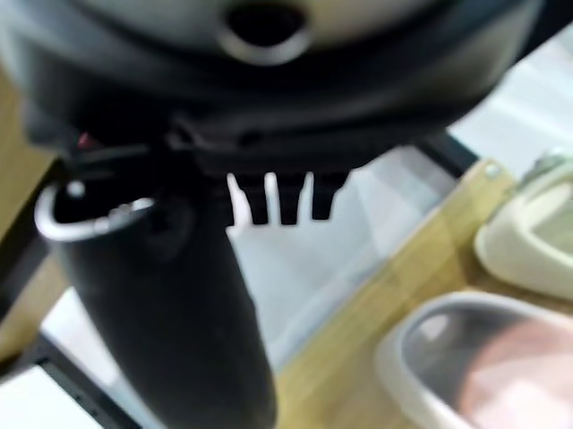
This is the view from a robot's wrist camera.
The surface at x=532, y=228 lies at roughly 20cm from the camera.
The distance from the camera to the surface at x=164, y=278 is 6cm.
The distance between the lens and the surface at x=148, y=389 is 8cm.
